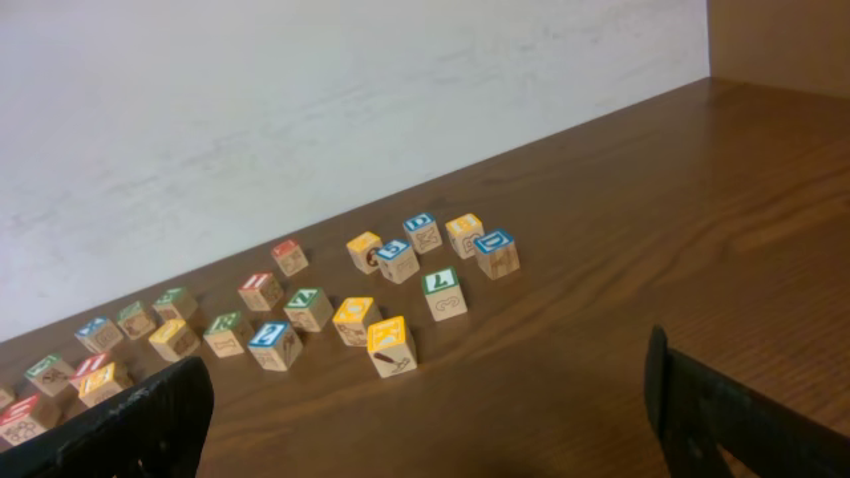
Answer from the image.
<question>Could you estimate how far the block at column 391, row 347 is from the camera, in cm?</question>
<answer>roughly 32.0 cm</answer>
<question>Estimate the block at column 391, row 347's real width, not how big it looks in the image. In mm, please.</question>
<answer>roughly 33 mm</answer>
